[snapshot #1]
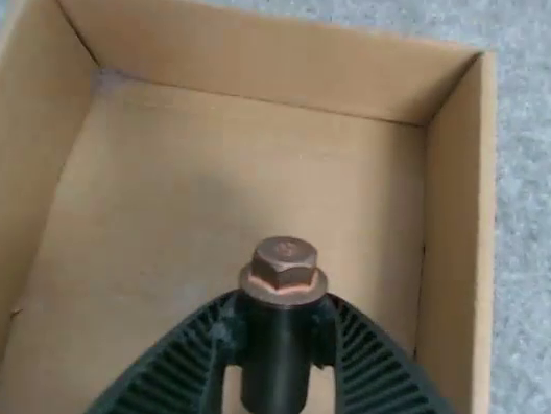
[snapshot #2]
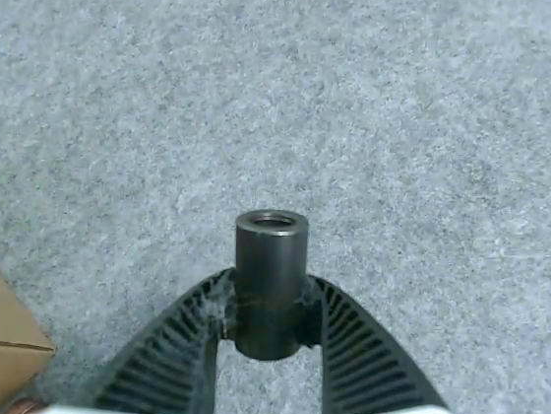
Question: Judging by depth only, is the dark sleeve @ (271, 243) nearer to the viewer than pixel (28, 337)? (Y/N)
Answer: Y

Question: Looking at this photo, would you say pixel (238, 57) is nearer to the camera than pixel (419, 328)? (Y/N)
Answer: N

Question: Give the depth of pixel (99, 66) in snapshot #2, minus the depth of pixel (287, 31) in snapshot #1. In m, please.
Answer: 0.149 meters

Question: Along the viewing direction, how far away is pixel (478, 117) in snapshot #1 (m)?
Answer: 0.146 meters

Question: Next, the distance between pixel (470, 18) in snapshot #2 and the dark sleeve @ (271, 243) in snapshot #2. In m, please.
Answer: 0.245 meters

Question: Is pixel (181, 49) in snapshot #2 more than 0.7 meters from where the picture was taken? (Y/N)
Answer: N

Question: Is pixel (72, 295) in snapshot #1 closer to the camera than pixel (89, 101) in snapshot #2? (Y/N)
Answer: Y

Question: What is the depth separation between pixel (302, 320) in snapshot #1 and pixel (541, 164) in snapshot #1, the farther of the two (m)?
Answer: 0.083 meters

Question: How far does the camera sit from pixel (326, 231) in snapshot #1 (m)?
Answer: 0.184 meters

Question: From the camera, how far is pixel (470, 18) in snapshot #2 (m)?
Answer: 0.274 meters

